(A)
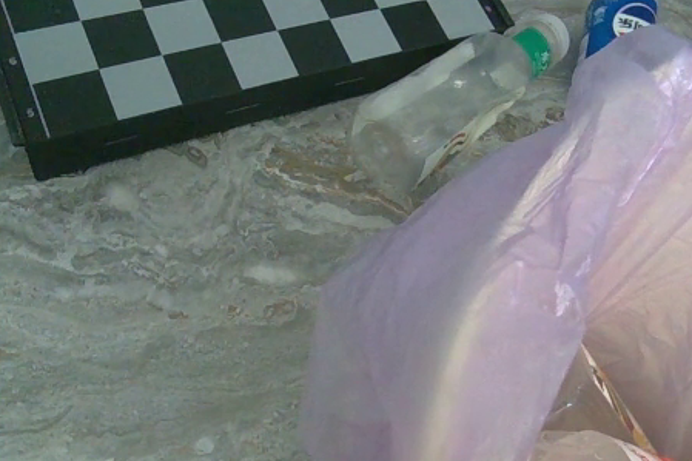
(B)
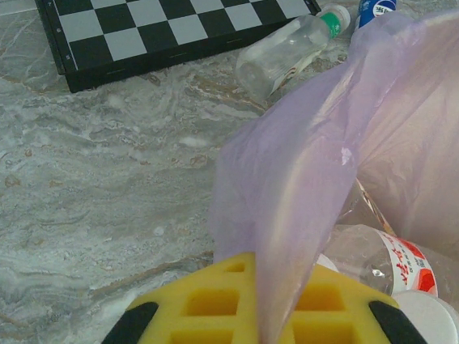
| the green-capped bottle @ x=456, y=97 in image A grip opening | 6 cm |
